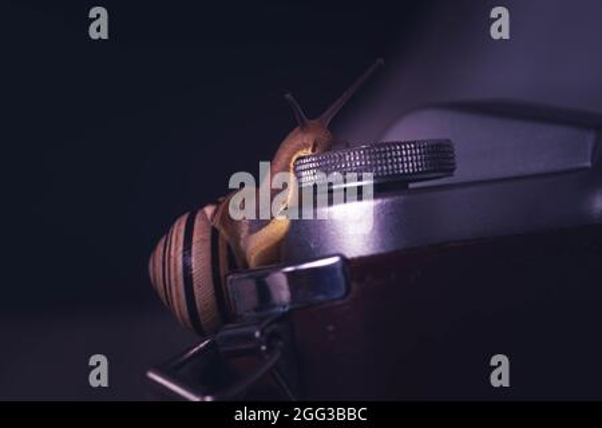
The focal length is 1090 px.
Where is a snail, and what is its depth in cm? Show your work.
Pixel: (232, 238)
Edges: (170, 308), (379, 59)
Span in pixels = √((379 − 170)² + (308 − 59)²) = 325 px
Physical span ≈ 4.9 cm
Distance from the camera = focal length × physical span / span in pixels = 1090 × 4.9 / 325 = 16.4 cm
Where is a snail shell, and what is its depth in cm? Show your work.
Pixel: (193, 272)
Edges: (187, 213), (199, 335)
Span in pixels = √((199 − 187)² + (335 − 213)²) = 123 px
Physical span ≈ 1.8 cm
Distance from the camera = focal length × physical span / span in pixels = 1090 × 1.8 / 123 = 16.0 cm
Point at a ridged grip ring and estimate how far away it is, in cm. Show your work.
Pixel: (381, 162)
Edges: (294, 167), (454, 157)
Span in pixels = √((454 − 294)² + (167 − 157)²) = 160 px
Physical span ≈ 2.1 cm
Distance from the camera = focal length × physical span / span in pixels = 1090 × 2.1 / 160 = 14.3 cm
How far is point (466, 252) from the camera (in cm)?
13.6
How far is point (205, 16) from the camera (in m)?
0.20
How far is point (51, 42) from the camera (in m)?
0.20
